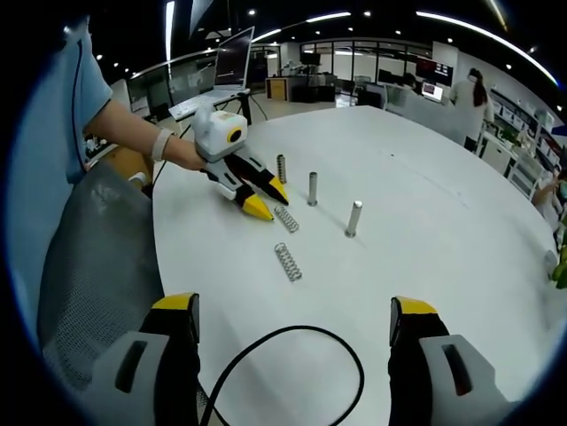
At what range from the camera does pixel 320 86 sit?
4.093 m

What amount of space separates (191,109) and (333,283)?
1.950 feet

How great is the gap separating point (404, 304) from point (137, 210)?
449mm

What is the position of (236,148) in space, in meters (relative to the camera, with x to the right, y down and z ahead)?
(-0.090, -0.112, 0.285)

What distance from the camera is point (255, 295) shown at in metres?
0.205

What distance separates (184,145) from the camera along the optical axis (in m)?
0.258

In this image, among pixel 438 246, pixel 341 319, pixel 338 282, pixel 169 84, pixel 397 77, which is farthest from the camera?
pixel 169 84

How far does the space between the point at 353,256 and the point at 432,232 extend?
16.3 cm

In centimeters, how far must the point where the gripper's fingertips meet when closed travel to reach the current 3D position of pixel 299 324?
7.6

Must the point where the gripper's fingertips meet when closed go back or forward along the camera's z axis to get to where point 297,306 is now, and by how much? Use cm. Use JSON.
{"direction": "forward", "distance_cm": 6.9}

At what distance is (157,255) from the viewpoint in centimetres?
24.8

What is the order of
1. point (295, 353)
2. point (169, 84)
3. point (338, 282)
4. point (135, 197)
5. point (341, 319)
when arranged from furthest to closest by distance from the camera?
point (169, 84)
point (135, 197)
point (338, 282)
point (341, 319)
point (295, 353)

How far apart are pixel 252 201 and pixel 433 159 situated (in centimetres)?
56.3

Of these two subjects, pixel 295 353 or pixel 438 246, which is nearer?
pixel 295 353

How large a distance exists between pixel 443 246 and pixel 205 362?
0.371m

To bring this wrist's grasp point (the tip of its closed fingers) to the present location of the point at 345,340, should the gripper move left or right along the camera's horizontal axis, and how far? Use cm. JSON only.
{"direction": "right", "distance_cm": 5.3}

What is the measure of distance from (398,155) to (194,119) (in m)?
0.499

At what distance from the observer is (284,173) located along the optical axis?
345mm

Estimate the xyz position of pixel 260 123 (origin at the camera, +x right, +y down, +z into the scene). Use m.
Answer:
(-0.121, -0.365, 0.666)

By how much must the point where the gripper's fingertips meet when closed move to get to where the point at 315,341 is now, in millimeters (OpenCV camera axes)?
(22, 67, 39)

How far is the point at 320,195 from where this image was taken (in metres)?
0.331

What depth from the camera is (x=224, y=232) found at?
0.278 metres

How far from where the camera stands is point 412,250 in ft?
0.770

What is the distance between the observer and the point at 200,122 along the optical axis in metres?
0.213

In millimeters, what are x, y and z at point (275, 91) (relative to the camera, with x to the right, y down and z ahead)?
(-408, -3391, 4273)

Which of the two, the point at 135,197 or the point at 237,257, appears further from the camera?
the point at 135,197

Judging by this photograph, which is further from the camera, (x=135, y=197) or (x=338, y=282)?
(x=135, y=197)
